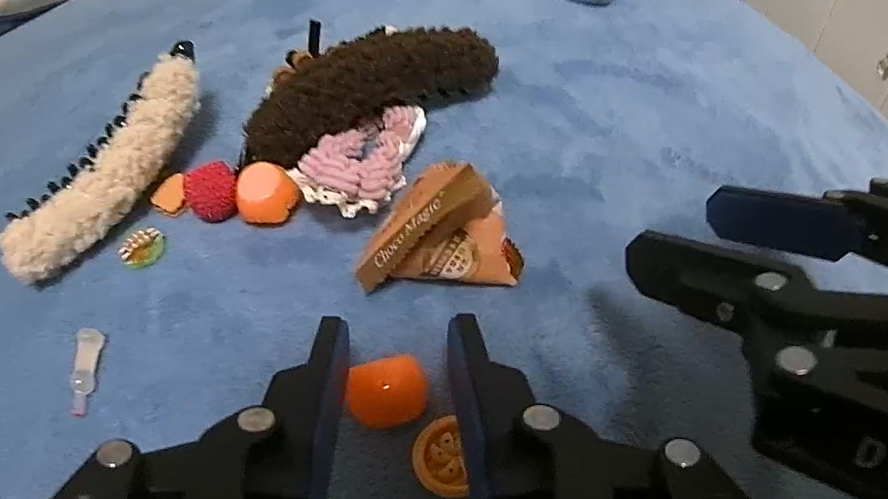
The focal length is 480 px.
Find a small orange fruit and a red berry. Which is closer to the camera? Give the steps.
Small orange fruit: pixel (439, 467), depth ≈ 11.9 cm
Red berry: pixel (208, 185), depth ≈ 17.8 cm
Depths: 11.9 < 17.8
Closer: small orange fruit
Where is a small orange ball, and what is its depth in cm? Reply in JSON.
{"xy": [387, 390], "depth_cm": 12.4}
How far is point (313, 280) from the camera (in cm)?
16.9
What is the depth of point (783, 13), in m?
0.406
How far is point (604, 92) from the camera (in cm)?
23.5
